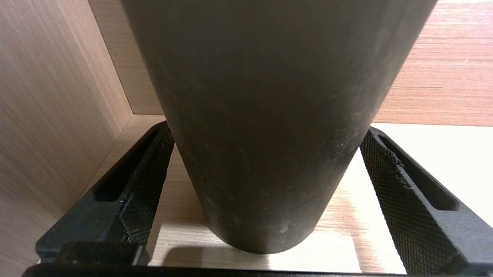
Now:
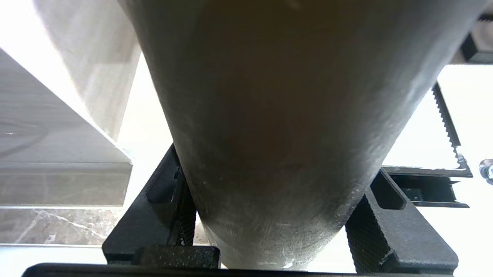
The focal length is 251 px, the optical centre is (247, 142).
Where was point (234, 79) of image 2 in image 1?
moved
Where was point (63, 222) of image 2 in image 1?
out of view
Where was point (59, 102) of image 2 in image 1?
out of view
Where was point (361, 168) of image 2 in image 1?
on the gripper
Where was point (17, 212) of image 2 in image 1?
out of view
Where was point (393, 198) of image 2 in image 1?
on the gripper
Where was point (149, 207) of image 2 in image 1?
on the gripper
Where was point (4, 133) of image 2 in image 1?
out of view
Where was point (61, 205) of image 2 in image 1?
out of view
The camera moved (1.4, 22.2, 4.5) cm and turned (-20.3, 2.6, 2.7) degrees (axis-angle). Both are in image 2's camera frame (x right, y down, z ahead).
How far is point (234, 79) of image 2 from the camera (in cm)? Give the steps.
In image 1: it moved, so can't triangulate
Estimated depth ~ 5.9 cm
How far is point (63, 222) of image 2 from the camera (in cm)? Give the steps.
In image 1: out of view, so can't triangulate
Estimated depth ~ 50.5 cm
